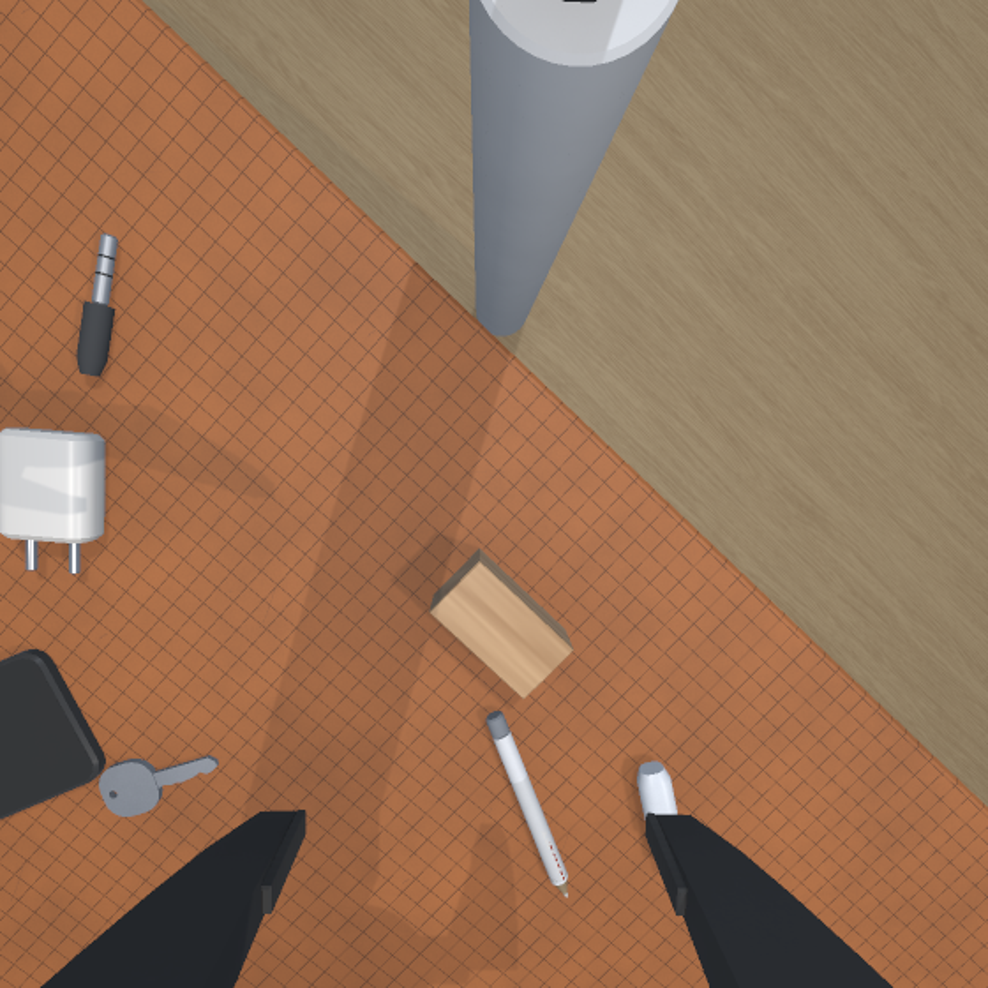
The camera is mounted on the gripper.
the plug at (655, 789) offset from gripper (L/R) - right 8.4 cm
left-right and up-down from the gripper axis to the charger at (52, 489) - left 18.4 cm / up 5.3 cm
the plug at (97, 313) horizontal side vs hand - left
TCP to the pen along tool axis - 15.7 cm
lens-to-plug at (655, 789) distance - 28.8 cm
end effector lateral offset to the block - right 0.9 cm
